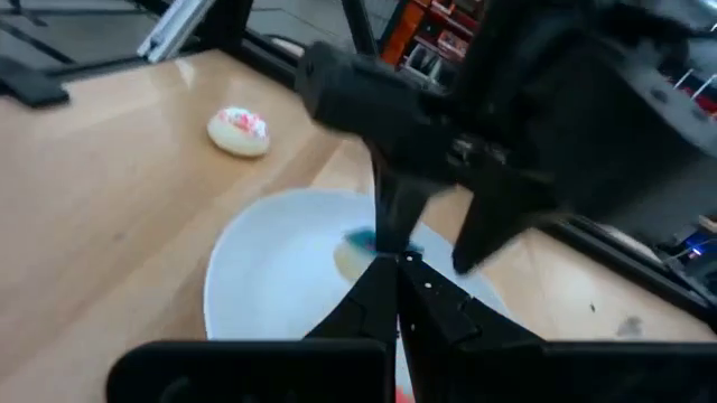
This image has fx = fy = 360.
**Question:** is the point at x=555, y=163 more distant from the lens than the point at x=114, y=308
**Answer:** No

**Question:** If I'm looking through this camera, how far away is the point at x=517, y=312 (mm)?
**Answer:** Approx. 287 mm

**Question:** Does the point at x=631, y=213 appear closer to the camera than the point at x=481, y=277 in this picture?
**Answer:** Yes

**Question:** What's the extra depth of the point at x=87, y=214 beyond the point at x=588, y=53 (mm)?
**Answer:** Approx. 71 mm

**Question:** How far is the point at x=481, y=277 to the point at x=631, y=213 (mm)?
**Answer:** Approx. 181 mm

